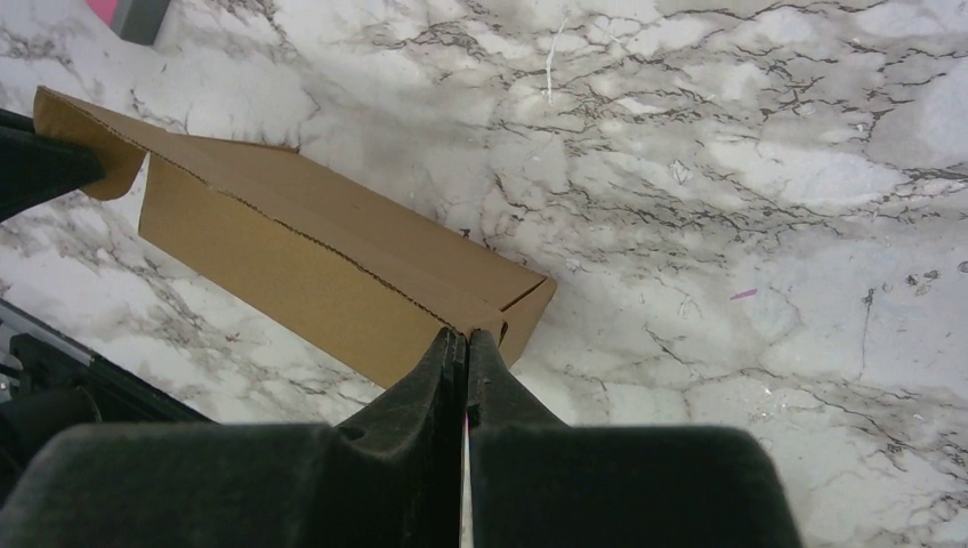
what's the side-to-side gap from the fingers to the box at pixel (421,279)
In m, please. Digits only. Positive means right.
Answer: -0.018
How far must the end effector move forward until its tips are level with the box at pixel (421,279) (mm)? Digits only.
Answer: 30
